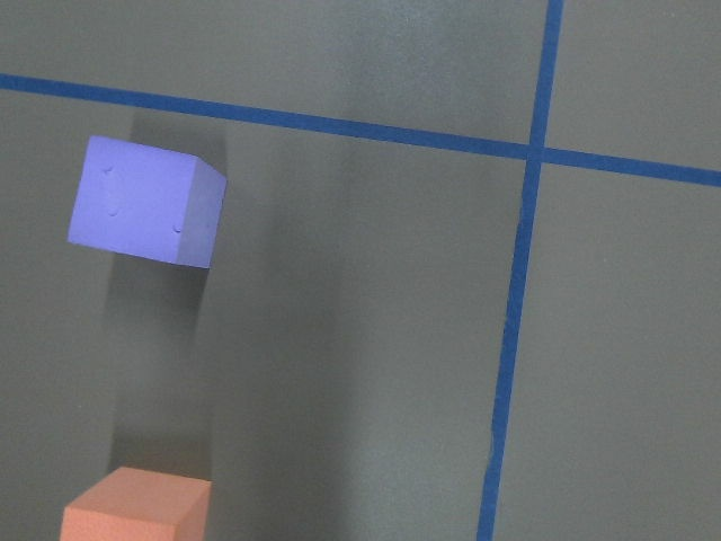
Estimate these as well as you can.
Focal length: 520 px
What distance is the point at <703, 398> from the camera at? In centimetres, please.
33.4 cm.
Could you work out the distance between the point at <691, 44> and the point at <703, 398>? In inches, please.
9.2 in.
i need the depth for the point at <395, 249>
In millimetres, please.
340 mm.
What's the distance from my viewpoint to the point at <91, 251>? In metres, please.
0.343 m.
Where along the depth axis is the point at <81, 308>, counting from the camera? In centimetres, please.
34.1 cm.
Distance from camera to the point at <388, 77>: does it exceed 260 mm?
Yes.
